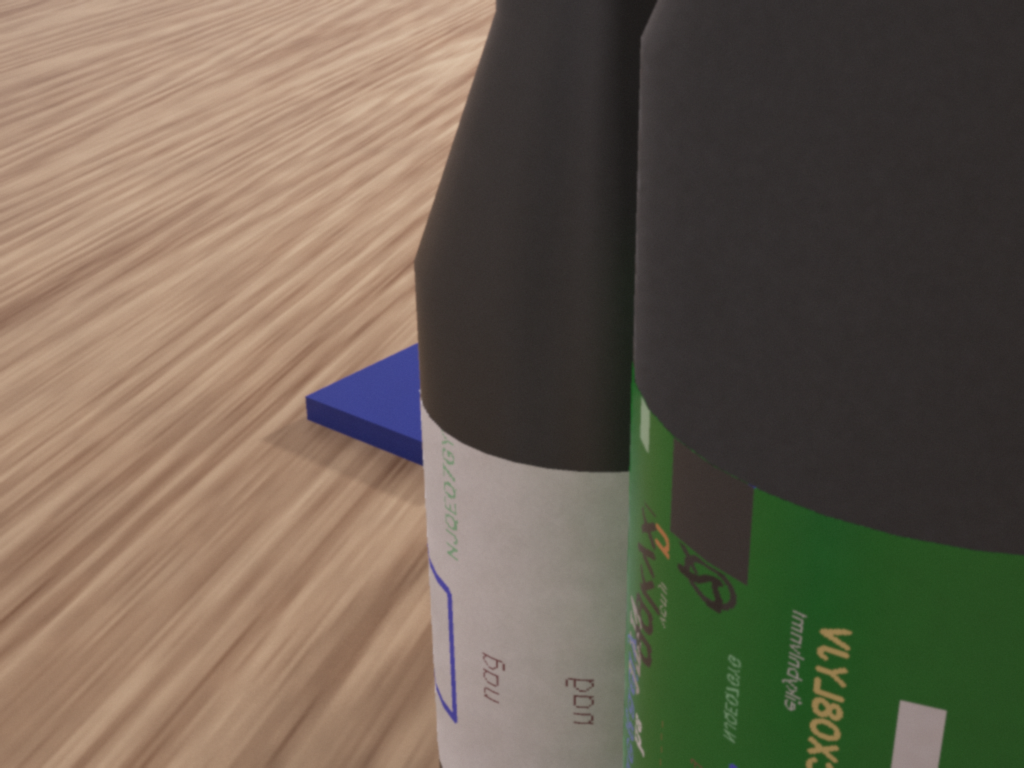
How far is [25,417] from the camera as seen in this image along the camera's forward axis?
0.477 metres

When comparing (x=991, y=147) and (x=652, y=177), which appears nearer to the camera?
(x=991, y=147)

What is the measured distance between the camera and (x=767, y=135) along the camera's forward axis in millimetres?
114

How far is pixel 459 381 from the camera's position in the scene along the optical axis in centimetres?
20.6

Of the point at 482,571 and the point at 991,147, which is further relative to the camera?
the point at 482,571

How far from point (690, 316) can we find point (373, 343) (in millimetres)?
407

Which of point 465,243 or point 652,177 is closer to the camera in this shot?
point 652,177

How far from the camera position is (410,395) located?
0.467 meters

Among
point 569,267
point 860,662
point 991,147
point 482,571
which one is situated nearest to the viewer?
point 991,147

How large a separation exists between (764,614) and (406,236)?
52.4 cm

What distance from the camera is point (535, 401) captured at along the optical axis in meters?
0.199

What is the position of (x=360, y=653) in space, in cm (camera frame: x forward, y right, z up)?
(35.1, -3.9, -7.0)

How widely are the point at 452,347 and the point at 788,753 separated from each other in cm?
8.9

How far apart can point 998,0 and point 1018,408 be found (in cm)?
3.2

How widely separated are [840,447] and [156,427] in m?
0.381

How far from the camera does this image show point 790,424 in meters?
0.122

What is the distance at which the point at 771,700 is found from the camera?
0.135 m

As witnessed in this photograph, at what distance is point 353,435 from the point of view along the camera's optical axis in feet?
1.502

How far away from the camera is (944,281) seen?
10.8 centimetres

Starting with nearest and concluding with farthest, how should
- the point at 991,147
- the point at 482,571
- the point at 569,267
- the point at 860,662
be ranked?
the point at 991,147 → the point at 860,662 → the point at 569,267 → the point at 482,571

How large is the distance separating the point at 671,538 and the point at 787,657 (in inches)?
0.69

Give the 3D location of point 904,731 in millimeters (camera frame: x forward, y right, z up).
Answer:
(127, 37, -33)

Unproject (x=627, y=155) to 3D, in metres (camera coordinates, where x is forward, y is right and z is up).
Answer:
(0.189, 0.016, 0.032)
